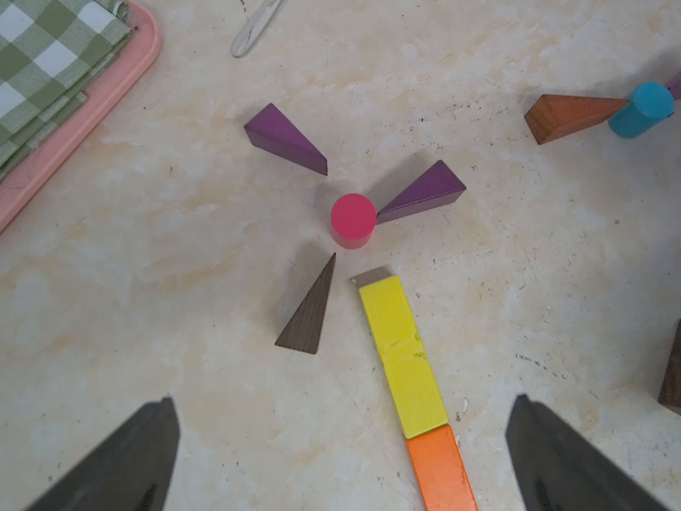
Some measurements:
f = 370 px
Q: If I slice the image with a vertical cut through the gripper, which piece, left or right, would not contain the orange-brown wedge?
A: Left
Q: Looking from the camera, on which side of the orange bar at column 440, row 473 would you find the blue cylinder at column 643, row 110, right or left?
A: Right
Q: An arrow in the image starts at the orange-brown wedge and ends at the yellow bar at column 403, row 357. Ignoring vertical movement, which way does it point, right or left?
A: Left
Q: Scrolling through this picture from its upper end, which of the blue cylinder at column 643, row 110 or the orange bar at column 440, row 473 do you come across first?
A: The blue cylinder
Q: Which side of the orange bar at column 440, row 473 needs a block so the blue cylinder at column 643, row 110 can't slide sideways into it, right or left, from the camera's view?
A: Right
